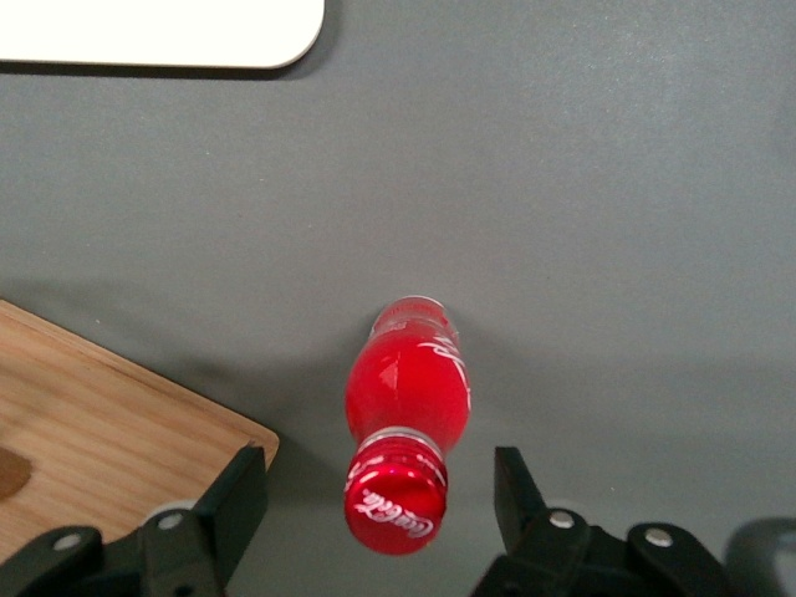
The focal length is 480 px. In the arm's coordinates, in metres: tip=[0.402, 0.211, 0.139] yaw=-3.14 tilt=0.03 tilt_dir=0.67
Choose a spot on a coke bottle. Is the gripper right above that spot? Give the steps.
Coke bottle: pixel (407, 403)
Spot straight below the gripper: (373, 463)
Error right in the picture ≈ 0.010 m
Error up in the picture ≈ 0.015 m
Picture right, in the arm's axes = (cos(yaw), sin(yaw)) = (cos(-3.14), sin(-3.14)) = (-1.000, -0.002)
Picture up, in the arm's axes = (-sin(yaw), cos(yaw)) = (0.002, -1.000)
Move = error right × picture right + error up × picture up = 0.010 × (-1.000, -0.002) + 0.015 × (0.002, -1.000) = (-0.010, -0.015) m
New position = tip + move = (0.402, 0.211) + (-0.010, -0.015) = (0.392, 0.196) m
Length of the move = √((-0.010)² + (-0.015)²) = 0.018 m
Lined up (within 0.02 m)? 0.018 < 0.02, so yes
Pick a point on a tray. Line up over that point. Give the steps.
Tray: pixel (268, 30)
Spot straight below the gripper: (373, 463)
Error right in the picture ≈ -0.070 m
Error up in the picture ≈ 0.191 m
Picture right, in the arm's axes = (cos(yaw), sin(yaw)) = (cos(-3.14), sin(-3.14)) = (-1.000, -0.002)
Picture up, in the arm's axes = (-sin(yaw), cos(yaw)) = (0.002, -1.000)
Move = error right × picture right + error up × picture up = -0.070 × (-1.000, -0.002) + 0.191 × (0.002, -1.000) = (0.070, -0.191) m
New position = tip + move = (0.402, 0.211) + (0.070, -0.191) = (0.472, 0.020) m
Length of the move = √(0.070² + (-0.191)²) = 0.203 m
Lined up already (within 0.02 m)? 0.203 ≥ 0.02, so no
